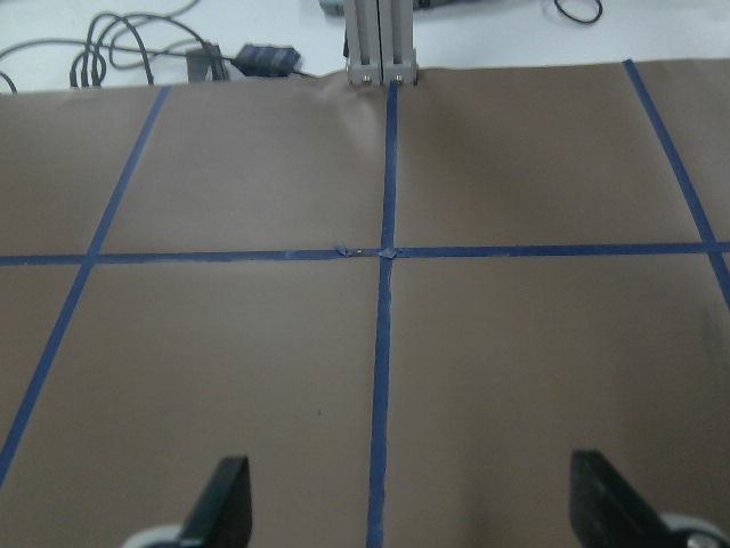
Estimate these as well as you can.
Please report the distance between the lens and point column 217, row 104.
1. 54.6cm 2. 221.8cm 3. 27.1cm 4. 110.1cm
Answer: 1. 54.6cm
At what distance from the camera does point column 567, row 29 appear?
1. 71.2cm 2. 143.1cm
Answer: 1. 71.2cm
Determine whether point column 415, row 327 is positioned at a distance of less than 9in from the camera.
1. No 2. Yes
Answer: 1. No
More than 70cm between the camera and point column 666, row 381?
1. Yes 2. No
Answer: 2. No
